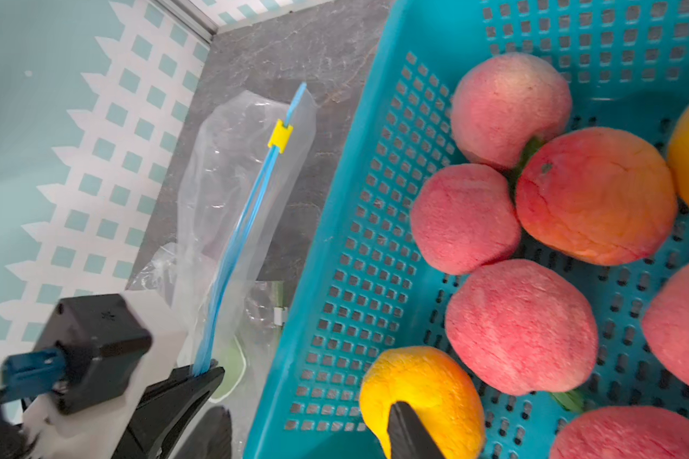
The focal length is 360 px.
From the gripper, is the teal basket at 664,3 toward the left or right edge of the image?
[A] left
[B] right
B
Tell me whether the yellow fruit at 414,376 needs to go down or up in the image to reach the teal basket at 664,3.
[A] up
[B] down
A
In the picture, would the teal basket at 664,3 be moved right or left to get to the yellow fruit at 414,376?
[A] right
[B] left
B
To get the red peach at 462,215 onto the yellow fruit at 414,376, is the required image direction down or up?
[A] down
[B] up
A
Which direction, right or left, takes the gripper closer to the red peach?
[A] right
[B] left
A
If the gripper travels 4.7 cm the way it's pointing, do its fingertips pass the point level with the yellow fruit at 414,376?
[A] Yes
[B] No
B
